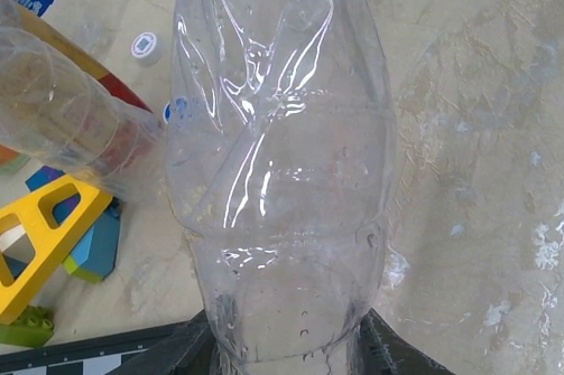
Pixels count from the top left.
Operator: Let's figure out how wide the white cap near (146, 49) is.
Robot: 30 mm
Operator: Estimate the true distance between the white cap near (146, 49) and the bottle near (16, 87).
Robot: 217 mm
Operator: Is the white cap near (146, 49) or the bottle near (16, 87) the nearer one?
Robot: the bottle
